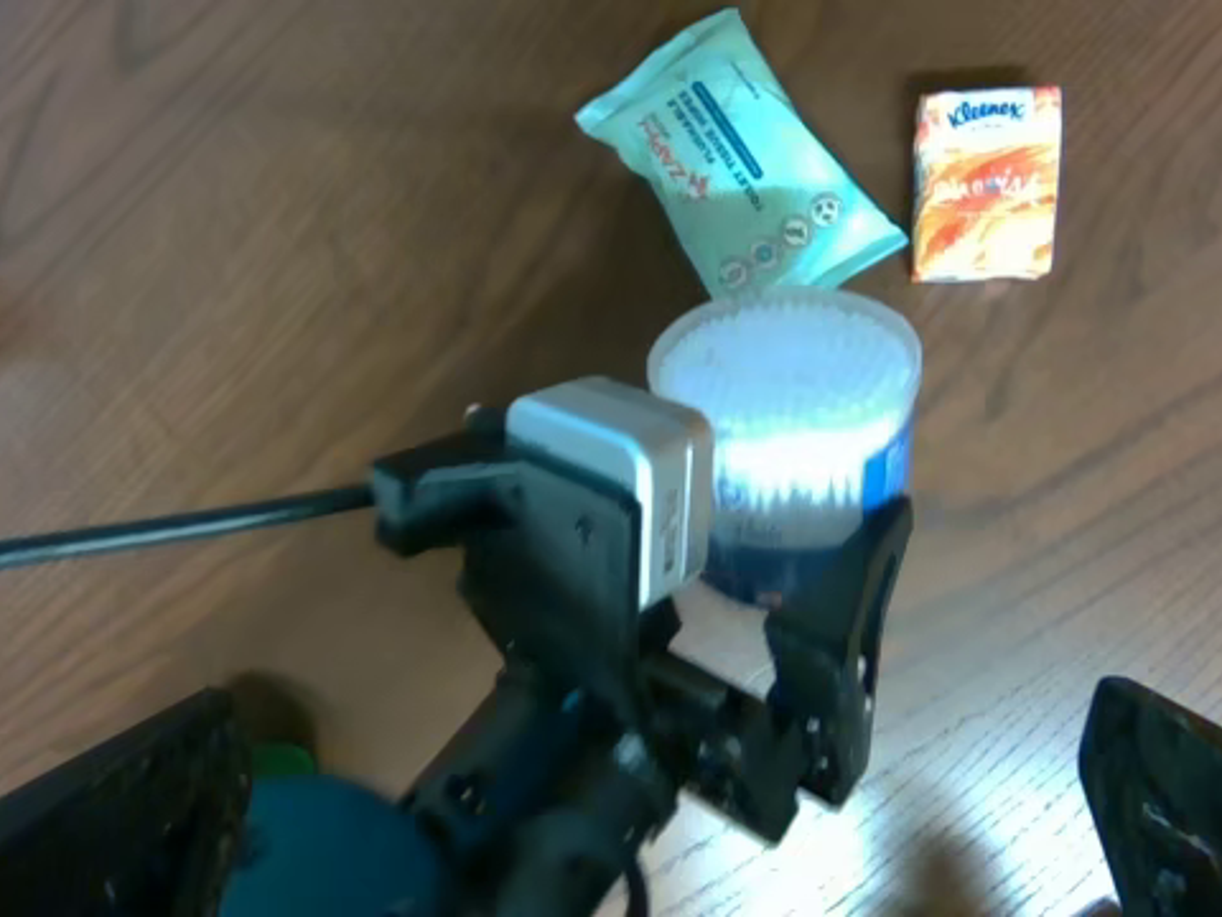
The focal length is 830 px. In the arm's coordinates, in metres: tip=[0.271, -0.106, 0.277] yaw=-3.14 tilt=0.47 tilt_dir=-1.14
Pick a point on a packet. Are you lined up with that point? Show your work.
Packet: at (991, 128)
Going straight down, the gripper lands at: (785, 529)
Offset right in the picture ≈ 0.080 m
Offset up in the picture ≈ 0.164 m
Picture right, in the arm's axes = (cos(yaw), sin(yaw)) = (cos(-3.14), sin(-3.14)) = (-1.000, -0.002)
Picture up, in the arm's axes = (-sin(yaw), cos(yaw)) = (0.002, -1.000)
Move = offset right × picture right + offset up × picture up = 0.080 × (-1.000, -0.002) + 0.164 × (0.002, -1.000) = (-0.080, -0.164) m
Goal = tip + move = (0.271, -0.106) + (-0.080, -0.164) = (0.191, -0.270) m
Distance to move = √((-0.080)² + (-0.164)²) = 0.182 m
Lined up (within 0.02 m)? 0.182 ≥ 0.02, so no
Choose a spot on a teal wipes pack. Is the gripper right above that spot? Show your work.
Teal wipes pack: at (780, 225)
Going straight down, the gripper lands at: (785, 529)
Offset right in the picture ≈ -0.002 m
Offset up in the picture ≈ 0.131 m
Picture right, in the arm's axes = (cos(yaw), sin(yaw)) = (cos(-3.14), sin(-3.14)) = (-1.000, -0.002)
Picture up, in the arm's axes = (-sin(yaw), cos(yaw)) = (0.002, -1.000)
Move = offset right × picture right + offset up × picture up = -0.002 × (-1.000, -0.002) + 0.131 × (0.002, -1.000) = (0.002, -0.131) m
Goal = tip + move = (0.271, -0.106) + (0.002, -0.131) = (0.273, -0.237) m
Distance to move = √(0.002² + (-0.131)²) = 0.131 m
Lined up (within 0.02 m)? 0.131 ≥ 0.02, so no
